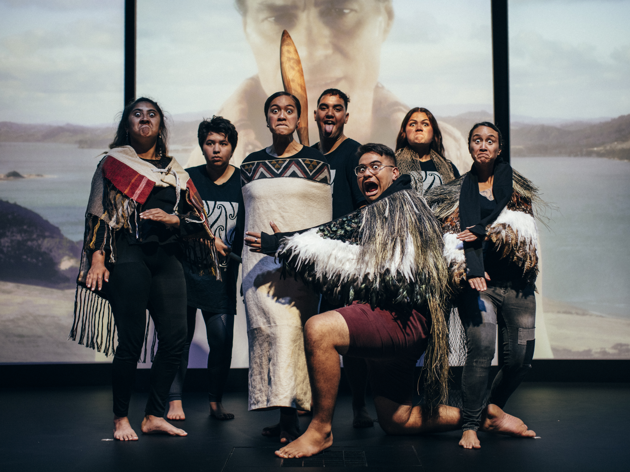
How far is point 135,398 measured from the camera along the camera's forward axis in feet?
11.9

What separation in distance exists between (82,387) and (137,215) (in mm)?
1896

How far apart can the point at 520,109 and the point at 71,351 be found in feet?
11.5

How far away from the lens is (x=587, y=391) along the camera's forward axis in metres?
3.65

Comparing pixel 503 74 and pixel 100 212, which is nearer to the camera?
pixel 100 212

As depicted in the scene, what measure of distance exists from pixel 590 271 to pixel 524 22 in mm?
1770

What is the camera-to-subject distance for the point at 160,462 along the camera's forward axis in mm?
2221

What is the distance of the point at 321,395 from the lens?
227 centimetres

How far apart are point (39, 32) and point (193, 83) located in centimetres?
113

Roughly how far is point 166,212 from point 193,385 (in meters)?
1.73

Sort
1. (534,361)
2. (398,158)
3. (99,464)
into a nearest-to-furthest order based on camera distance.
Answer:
(99,464), (398,158), (534,361)

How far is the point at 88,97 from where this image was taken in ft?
13.5

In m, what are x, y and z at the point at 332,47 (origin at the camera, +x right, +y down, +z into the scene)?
(0.12, -1.30, 4.10)

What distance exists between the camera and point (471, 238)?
8.18 ft

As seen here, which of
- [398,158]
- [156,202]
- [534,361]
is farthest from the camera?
[534,361]

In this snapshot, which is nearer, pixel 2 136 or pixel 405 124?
pixel 405 124

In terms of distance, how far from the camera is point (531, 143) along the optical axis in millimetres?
4134

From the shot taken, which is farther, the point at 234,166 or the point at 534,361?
the point at 534,361

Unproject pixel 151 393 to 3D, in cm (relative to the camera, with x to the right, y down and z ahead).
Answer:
(-74, 72, 269)

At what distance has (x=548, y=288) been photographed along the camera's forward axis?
4.03 m

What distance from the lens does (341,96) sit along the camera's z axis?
10.4ft

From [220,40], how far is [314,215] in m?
2.13

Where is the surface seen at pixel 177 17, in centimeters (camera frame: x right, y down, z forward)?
(-96, -153, 415)
